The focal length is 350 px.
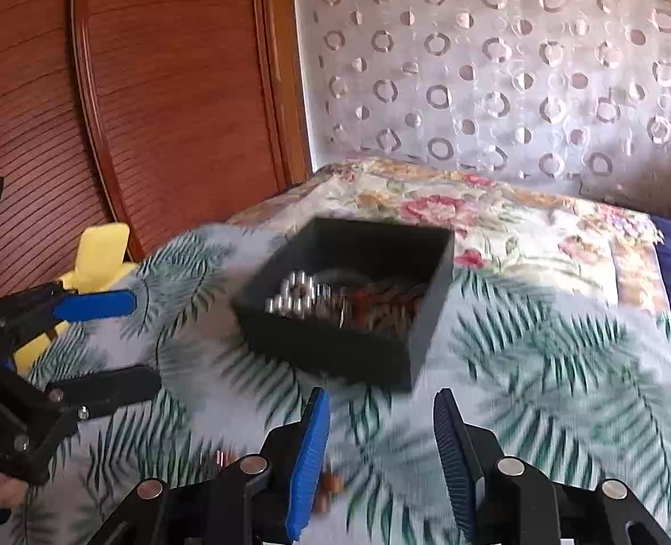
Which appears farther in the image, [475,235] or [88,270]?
[475,235]

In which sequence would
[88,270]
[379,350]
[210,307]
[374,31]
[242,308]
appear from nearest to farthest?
[379,350] → [242,308] → [210,307] → [88,270] → [374,31]

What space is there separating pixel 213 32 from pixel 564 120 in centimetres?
169.1

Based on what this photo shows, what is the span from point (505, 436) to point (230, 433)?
0.175 m

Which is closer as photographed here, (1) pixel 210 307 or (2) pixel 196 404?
(2) pixel 196 404

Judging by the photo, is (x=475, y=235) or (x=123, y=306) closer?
(x=123, y=306)

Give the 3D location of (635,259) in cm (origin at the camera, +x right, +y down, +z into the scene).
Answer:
(85.0, -6.6, 74.2)

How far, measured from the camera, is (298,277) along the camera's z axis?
0.276 metres

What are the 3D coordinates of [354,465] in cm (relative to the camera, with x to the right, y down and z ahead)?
(0.8, 10.9, 17.8)

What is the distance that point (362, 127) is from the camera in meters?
2.122

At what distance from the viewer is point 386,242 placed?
29.5 cm

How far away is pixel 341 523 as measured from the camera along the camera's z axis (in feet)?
0.490

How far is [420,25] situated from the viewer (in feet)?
5.190

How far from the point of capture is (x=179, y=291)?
1.205ft

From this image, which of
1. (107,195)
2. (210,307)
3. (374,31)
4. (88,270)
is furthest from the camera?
(374,31)

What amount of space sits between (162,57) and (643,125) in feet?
6.941

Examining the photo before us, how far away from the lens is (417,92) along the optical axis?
182.0cm

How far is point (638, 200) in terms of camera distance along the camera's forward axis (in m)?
1.388

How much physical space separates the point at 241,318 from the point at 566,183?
79.13 inches

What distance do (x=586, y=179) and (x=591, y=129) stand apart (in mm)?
295

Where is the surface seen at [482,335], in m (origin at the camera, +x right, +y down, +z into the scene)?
(0.109, 0.046, 0.244)

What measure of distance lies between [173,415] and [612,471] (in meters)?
0.297

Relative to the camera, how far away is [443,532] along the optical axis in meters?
0.134
